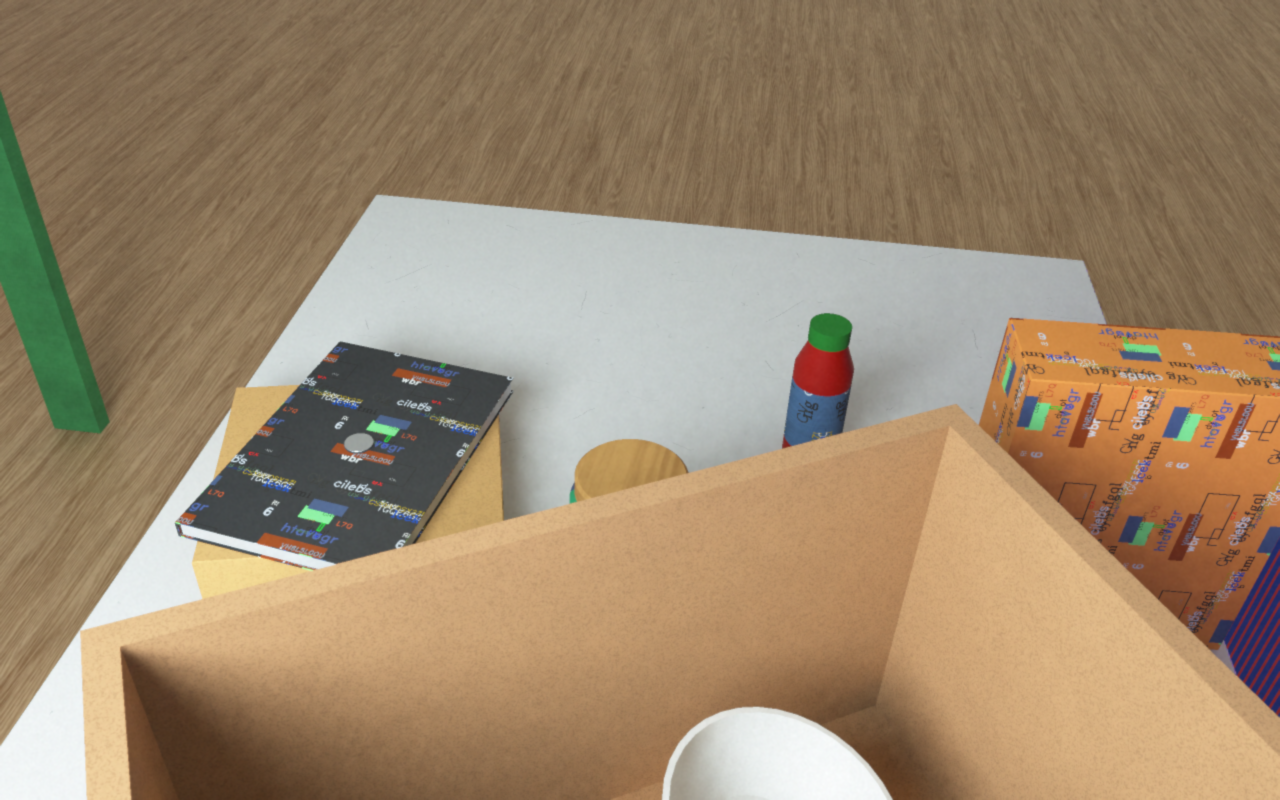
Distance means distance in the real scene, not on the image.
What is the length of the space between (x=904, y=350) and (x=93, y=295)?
1728mm

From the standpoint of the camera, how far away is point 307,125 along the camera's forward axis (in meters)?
2.762

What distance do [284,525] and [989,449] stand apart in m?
0.435

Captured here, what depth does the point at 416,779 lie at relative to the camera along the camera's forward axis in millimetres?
534

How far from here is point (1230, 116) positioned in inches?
118.67

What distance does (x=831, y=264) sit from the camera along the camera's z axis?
1085 mm

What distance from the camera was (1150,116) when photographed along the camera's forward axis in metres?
2.995

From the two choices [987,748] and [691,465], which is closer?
[987,748]

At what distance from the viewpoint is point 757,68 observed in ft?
10.392

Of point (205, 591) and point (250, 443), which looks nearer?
point (205, 591)

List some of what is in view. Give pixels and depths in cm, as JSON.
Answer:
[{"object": "book", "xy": [337, 489], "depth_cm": 73.6}, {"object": "bottle", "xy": [820, 382], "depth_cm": 79.5}]

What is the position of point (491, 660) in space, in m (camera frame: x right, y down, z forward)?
(-0.067, 0.118, 0.504)

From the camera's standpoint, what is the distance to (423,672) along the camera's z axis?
19.31 inches

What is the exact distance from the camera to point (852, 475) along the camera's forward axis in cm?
53.0

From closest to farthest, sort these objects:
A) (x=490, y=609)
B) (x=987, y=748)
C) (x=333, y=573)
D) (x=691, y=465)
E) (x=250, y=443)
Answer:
(x=333, y=573), (x=490, y=609), (x=987, y=748), (x=250, y=443), (x=691, y=465)

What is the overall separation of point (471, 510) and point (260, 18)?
10.009ft

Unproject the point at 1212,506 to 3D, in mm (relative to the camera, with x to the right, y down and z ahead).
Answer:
(331, 62, 644)

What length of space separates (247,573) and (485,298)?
383 millimetres
